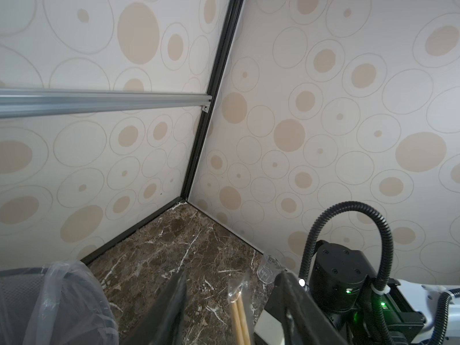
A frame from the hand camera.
Compared with the fingertips, the packaging near (243, 309) sits off to the side by 8 millimeters right.
The packaging near (243, 309) lies ahead of the gripper tips, along the gripper axis, by 20 millimeters.
Aligning the fingers with the packaging near (243, 309), as seen in the wrist camera, takes a vertical move of 57 millimeters down.
